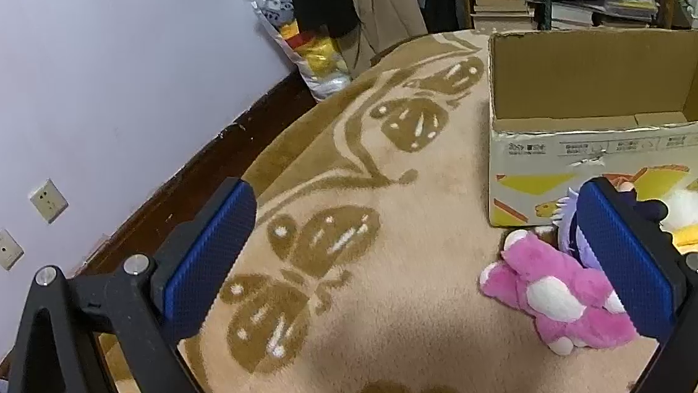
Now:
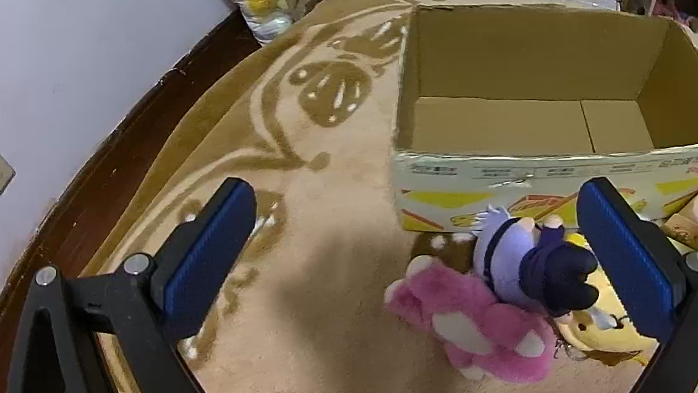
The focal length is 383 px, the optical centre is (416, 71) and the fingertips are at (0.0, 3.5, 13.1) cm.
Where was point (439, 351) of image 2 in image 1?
[531, 328]
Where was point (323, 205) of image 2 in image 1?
[414, 212]
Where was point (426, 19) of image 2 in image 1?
[500, 45]
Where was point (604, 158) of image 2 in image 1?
[661, 129]
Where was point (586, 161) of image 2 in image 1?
[647, 133]
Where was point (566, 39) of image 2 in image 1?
[618, 57]
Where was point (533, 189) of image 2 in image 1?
[606, 167]
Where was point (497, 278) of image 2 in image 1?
[582, 247]
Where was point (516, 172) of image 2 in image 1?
[593, 148]
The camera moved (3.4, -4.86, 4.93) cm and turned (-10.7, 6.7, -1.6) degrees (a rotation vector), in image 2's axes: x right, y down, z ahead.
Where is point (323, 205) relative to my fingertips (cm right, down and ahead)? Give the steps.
Match in image 1: (414, 212)
Lens distortion: small
Corrected for the turn = (414, 212) rotated by (10.7, -6.7, 1.6) degrees = (367, 135)
Parallax in y = 135 - 205 = -70 px
Pixels from centre = 135 - 71 = 64 px
Depth = (focal length * move down - pixels from centre * move ahead) / parallax = (383 * (-4.86) - 64 * 4.93) / (-70) = (-1861.38 - 315.52) / (-70) = -2176.9 / (-70) = 31.1 cm
Right of the camera ~ -8.2 cm
Down from the camera ~ 11.6 cm
Offset = (right, down, depth) - fingertips = (-8.2, 11.6, 31.1) - (0.0, 3.5, 13.1) = (-8.2, 8.1, 18.0) cm
Is that point where the fingertips would close? no
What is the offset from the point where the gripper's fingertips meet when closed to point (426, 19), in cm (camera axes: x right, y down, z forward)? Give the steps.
Match in image 1: (500, 45)
Lens distortion: small
Corrected for the turn = (500, 45) rotated by (10.7, -6.7, 1.6) degrees = (457, -26)
Parallax in y = -26 - 19 = -45 px
Pixels from centre = -26 - 71 = -97 px
Depth = (focal length * move down - pixels from centre * move ahead) / parallax = (383 * (-4.86) - (-97) * 4.93) / (-45) = (-1861.38 - (-478.21)) / (-45) = -1383.17 / (-45) = 30.7 cm
Right of the camera = (x - centre x) * depth / focal length = (426 - 416) * 30.7 / 383 = 0.8 cm
Down from the camera = (y - centre y) * depth / focal length = (19 - 71) * 30.7 / 383 = -4.2 cm
Offset = (right, down, depth) - fingertips = (0.8, -4.2, 30.7) - (0.0, 3.5, 13.1) = (0.8, -7.7, 17.6) cm
Is that point where the fingertips would close? no
